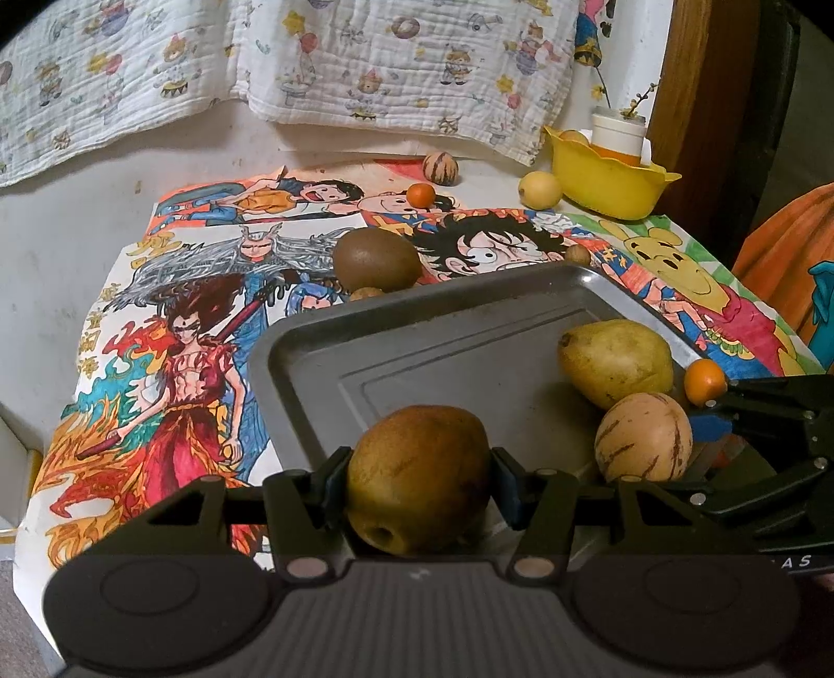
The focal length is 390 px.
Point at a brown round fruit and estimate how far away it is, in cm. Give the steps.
Pixel: (369, 257)
Edge pixels: (332, 257), (420, 261)
Apparent size = √((420 − 332)² + (261 − 257)²) = 88 px
True size ≈ 6.3 cm
Depth = focal length × true size / apparent size = 390 × 6.3 / 88 = 27.9 cm
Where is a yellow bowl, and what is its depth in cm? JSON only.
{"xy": [606, 186], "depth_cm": 45.8}
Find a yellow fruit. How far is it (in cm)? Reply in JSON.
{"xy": [540, 191], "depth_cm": 45.3}
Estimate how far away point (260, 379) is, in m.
0.182
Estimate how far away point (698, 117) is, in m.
0.428
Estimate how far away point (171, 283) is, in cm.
25.4
